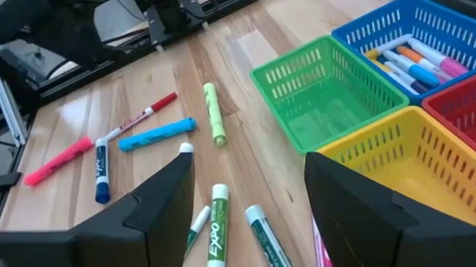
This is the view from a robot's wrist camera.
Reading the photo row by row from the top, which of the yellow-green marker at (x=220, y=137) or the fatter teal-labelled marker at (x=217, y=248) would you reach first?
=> the yellow-green marker
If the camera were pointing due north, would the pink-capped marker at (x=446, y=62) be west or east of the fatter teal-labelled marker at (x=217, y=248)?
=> east
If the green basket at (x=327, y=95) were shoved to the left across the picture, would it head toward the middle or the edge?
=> the middle
